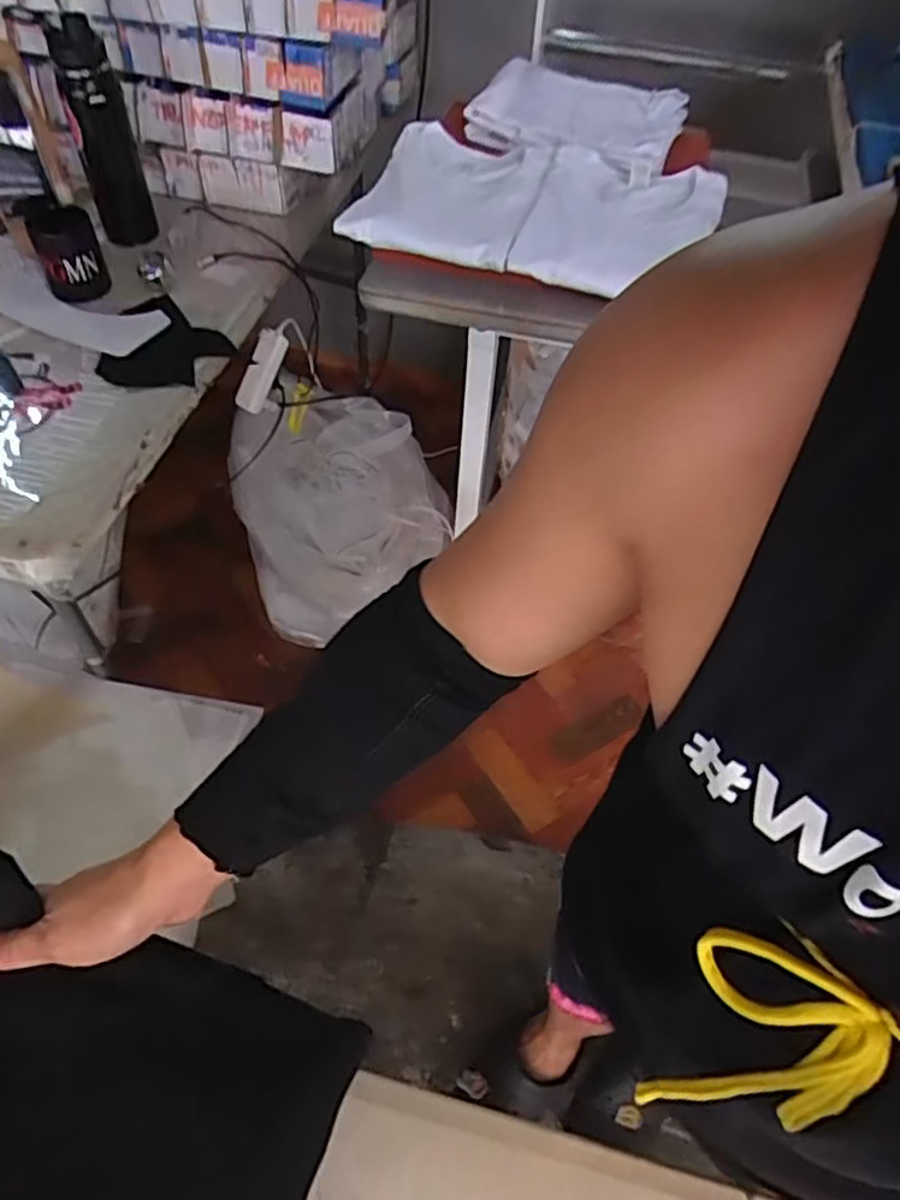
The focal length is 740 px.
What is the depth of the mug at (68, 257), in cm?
100.0
